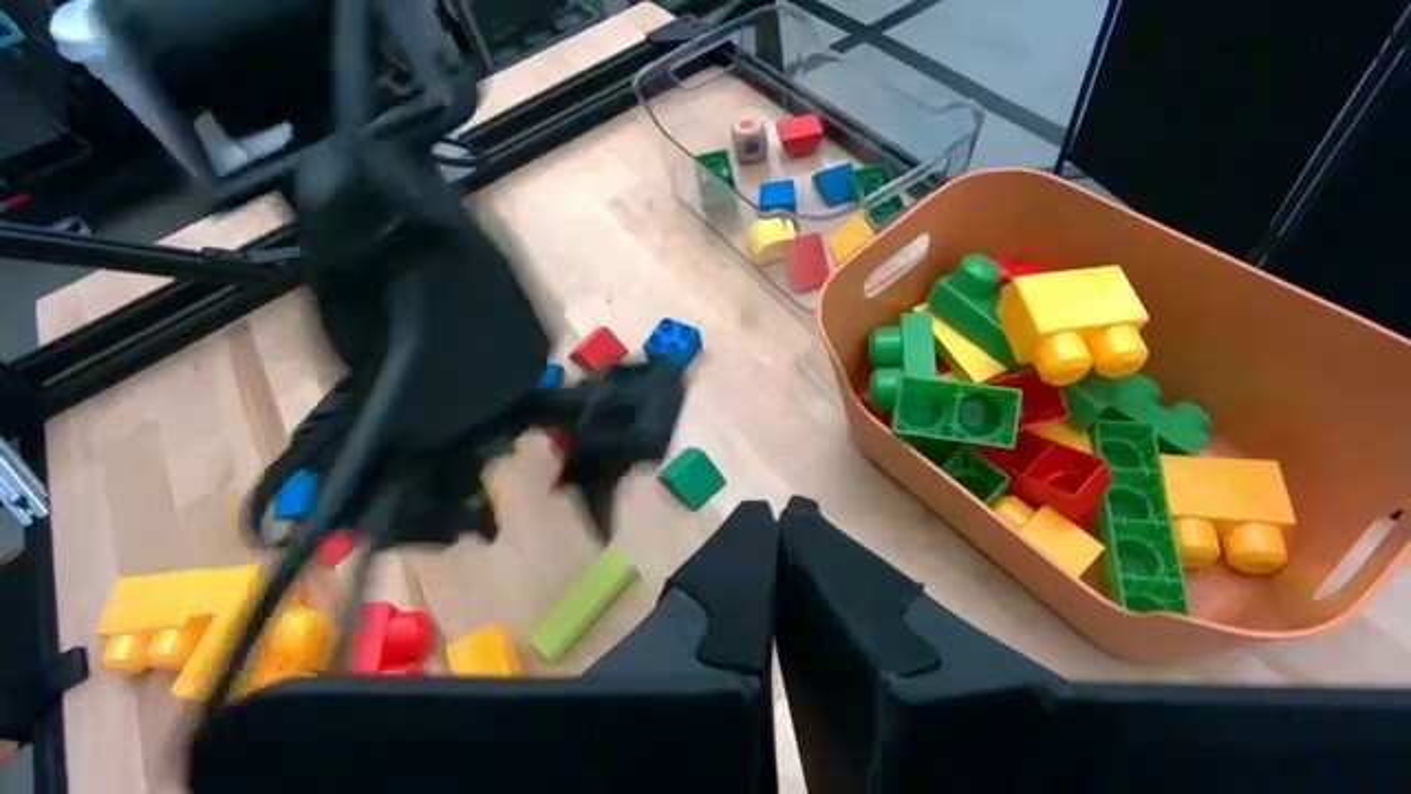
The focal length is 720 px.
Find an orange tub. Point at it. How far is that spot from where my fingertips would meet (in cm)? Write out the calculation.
Where the fingertips would meet: pixel (778, 522), depth ~ 10.9 cm
Orange tub: pixel (1290, 367), depth ~ 37.5 cm
Ahead = object depth - fingertip depth = 37.5 - 10.9 = 26.6 cm
Right of the fingertips ~ 29.9 cm
Down from the fingertips ~ -3.6 cm
Straight-line distance = sqrt(ahead**2 + right**2 + down**2) = sqrt(26.6**2 + 29.9**2 + (-3.6)**2) = 40.2 cm
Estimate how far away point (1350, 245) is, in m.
1.264
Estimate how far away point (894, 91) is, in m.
0.627
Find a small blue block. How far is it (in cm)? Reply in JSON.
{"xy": [834, 186], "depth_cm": 61.3}
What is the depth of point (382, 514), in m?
0.237
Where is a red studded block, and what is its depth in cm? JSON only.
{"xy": [596, 349], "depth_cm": 54.4}
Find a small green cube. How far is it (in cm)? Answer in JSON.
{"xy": [693, 477], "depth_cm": 46.7}
